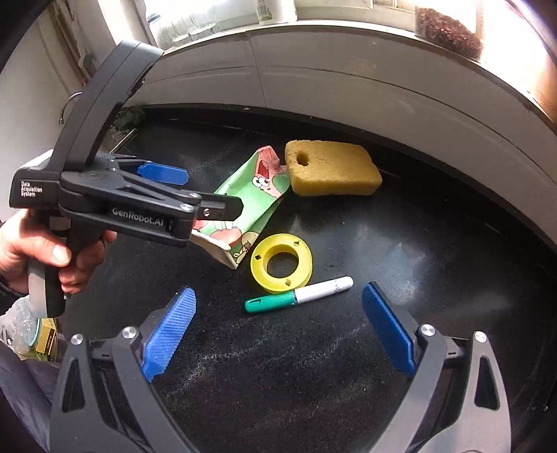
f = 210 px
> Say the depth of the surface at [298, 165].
Roughly 8.1 inches
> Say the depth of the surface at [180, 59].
Roughly 10.8 inches
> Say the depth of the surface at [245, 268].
Roughly 8.5 inches
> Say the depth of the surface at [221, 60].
Roughly 9.8 inches
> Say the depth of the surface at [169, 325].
Roughly 3.2 inches
